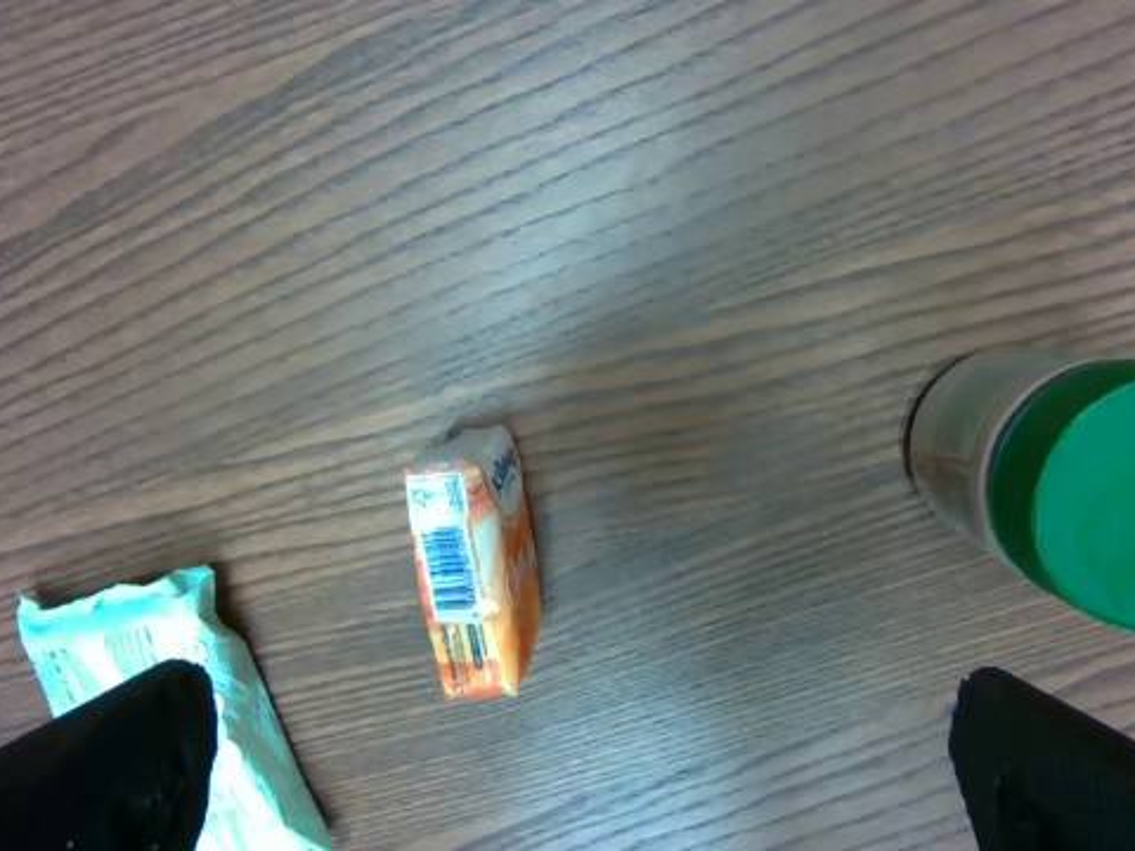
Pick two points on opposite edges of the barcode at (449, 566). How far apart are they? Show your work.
Actual span ≈ 2.8 cm
Edge pixels: (442, 527), (459, 620)
Span in pixels = √((459 - 442)² + (620 - 527)²) = 95 px
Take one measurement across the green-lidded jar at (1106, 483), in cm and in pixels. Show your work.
Actual span ≈ 6.2 cm
Edge pixels: (1081, 609), (1131, 361)
Span in pixels = √((1131 - 1081)² + (609 - 361)²) = 253 px
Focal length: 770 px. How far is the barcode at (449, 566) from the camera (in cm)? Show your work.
Depth = focal length · actual span / span in pixels = 770 · 2.8 / 95 = 22.7 cm
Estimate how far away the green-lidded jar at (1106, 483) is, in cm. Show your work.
Depth = focal length · actual span / span in pixels = 770 · 6.2 / 253 = 18.9 cm
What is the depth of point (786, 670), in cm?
28.0
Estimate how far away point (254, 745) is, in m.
0.272
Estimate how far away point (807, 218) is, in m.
0.254
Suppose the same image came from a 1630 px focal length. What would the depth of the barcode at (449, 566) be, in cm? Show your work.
Depth = focal length · actual span / span in pixels = 1630 · 2.8 / 95 = 48.0 cm
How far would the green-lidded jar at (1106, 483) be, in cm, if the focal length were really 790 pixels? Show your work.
Depth = focal length · actual span / span in pixels = 790 · 6.2 / 253 = 19.4 cm
